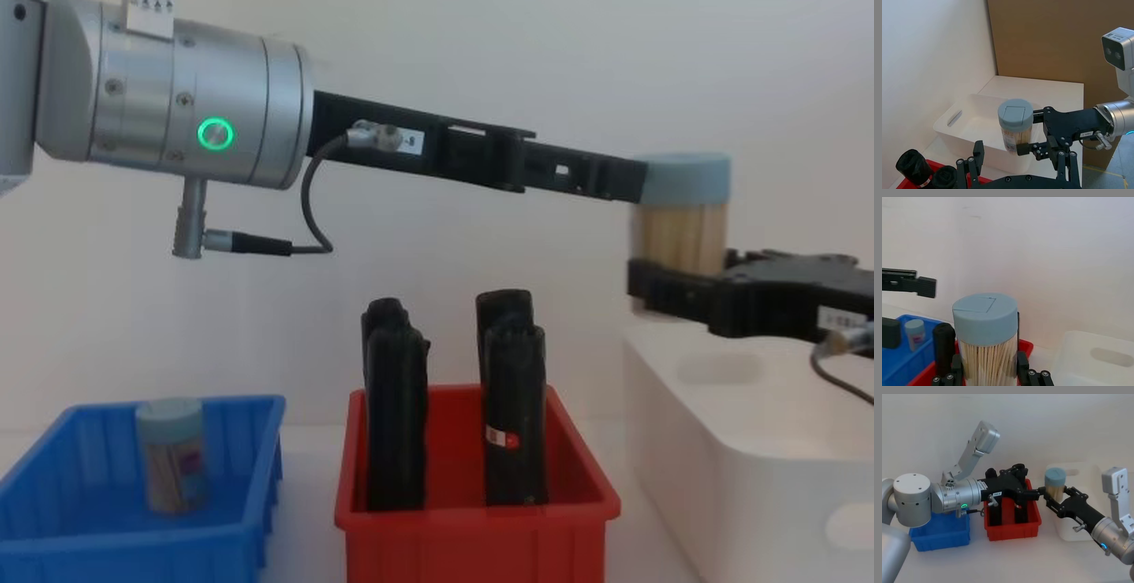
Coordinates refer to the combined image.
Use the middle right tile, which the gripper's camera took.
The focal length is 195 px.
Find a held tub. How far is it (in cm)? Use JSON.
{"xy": [985, 349], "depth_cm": 12.5}
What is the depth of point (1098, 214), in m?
0.385
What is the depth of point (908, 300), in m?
0.759
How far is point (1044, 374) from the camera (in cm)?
14.0
